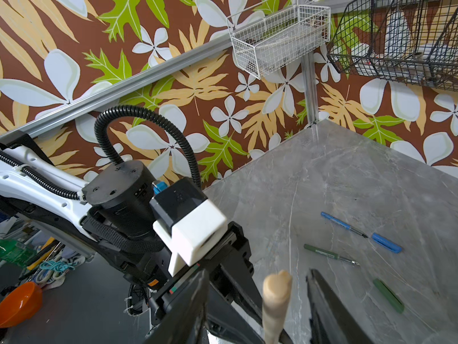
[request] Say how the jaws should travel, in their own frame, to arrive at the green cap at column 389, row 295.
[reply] 255 millimeters to the right, 273 millimeters down, 170 millimeters forward.
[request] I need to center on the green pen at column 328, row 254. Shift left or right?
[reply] Right.
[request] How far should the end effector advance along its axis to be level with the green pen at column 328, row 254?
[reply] Approximately 264 millimeters.
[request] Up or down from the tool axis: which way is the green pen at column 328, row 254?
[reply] Down.
